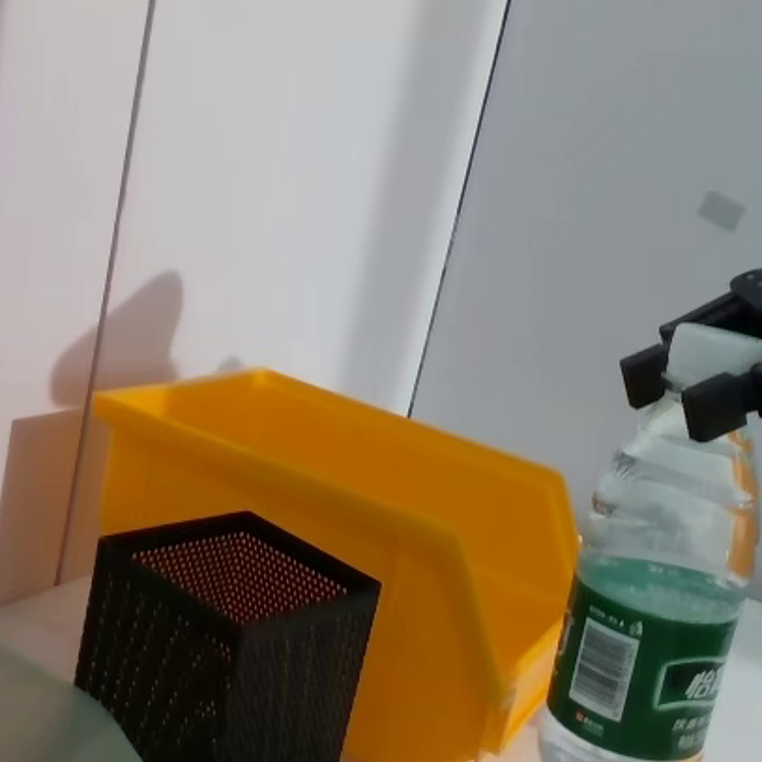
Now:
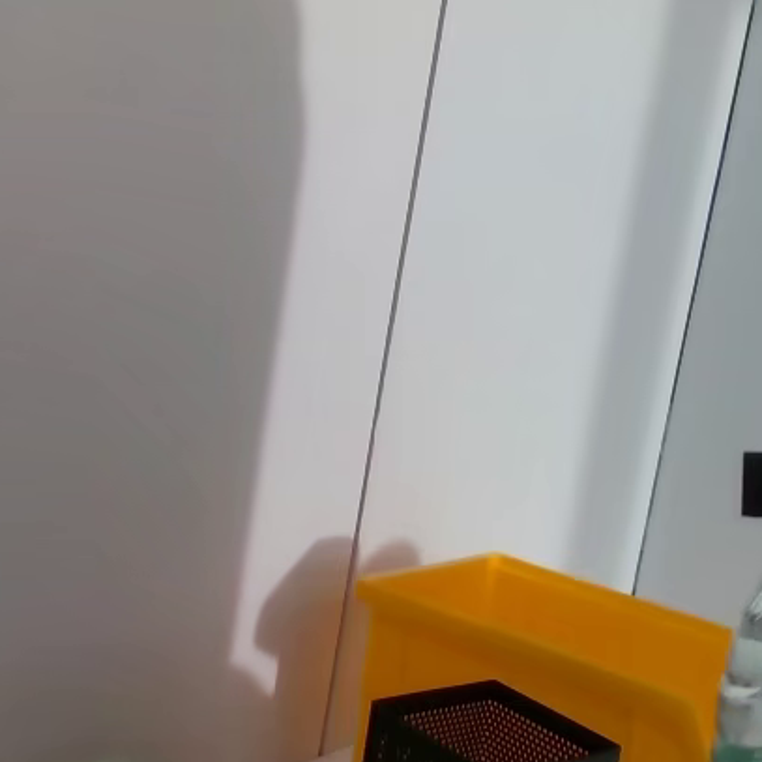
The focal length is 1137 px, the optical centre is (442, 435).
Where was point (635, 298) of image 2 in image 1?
[426, 94]
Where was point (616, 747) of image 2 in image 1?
[377, 585]
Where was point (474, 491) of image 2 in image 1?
[240, 299]
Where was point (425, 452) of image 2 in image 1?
[182, 252]
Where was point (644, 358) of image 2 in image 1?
[433, 163]
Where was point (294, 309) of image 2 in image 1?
[11, 65]
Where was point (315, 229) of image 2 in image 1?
out of view
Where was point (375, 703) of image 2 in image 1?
[103, 539]
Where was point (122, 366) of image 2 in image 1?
out of view
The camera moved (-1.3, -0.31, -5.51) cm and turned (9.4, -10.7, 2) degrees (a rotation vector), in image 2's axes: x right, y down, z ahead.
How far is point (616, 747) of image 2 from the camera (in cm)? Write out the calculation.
In image 1: (377, 585)
Lens distortion: small
With the camera's turn undone = (377, 585) rotated by (-9.4, 10.7, -2) degrees = (601, 782)
Shift in y = 782 - 747 = 35 px
Pixels from centre = 782 - 435 = 347 px
Depth = (focal length * move down - pixels from centre * move ahead) / shift = (1137 * (-0.31) - 347 * (-5.51)) / 35 = (-352.47 - (-1911.97)) / 35 = 1559.5 / 35 = 44.6 cm
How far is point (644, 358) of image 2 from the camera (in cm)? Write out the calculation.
In image 1: (433, 163)
Lens distortion: small
With the camera's turn undone = (433, 163) rotated by (-9.4, 10.7, -2) degrees = (639, 349)
Shift in y = 349 - 358 = -9 px, too small to triangulate
Estimated depth: about 91.5 cm
